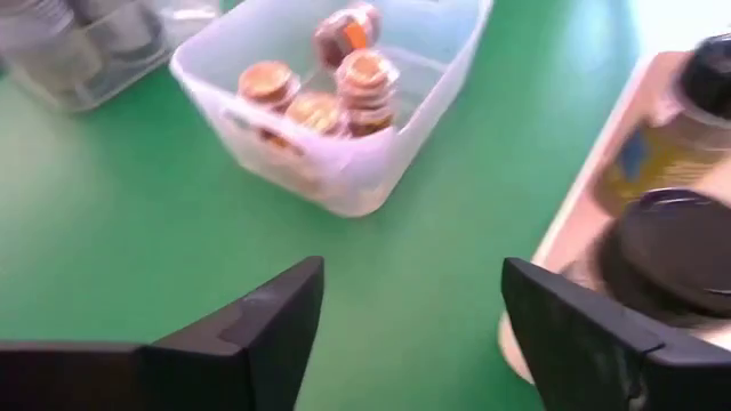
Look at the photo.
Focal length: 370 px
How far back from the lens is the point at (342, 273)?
22 centimetres
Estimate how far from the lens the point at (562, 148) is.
27 centimetres
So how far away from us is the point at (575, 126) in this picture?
28 centimetres
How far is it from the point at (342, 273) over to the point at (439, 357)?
7 centimetres
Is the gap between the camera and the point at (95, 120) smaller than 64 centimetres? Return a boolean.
true
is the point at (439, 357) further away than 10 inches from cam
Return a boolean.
false
